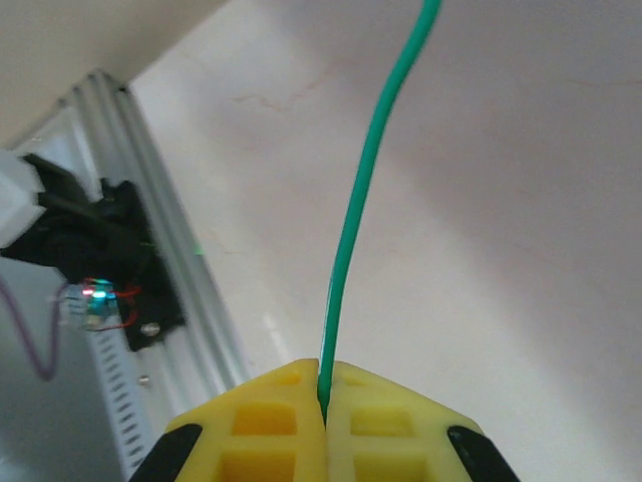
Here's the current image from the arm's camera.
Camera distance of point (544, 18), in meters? It's roughly 0.36m from the lens.
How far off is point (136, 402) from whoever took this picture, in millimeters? I'd estimate 392mm.
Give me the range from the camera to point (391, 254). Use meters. It's roughly 0.35m from the lens.
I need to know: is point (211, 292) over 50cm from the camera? No.
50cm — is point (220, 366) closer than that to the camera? Yes.
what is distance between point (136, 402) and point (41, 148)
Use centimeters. 40cm
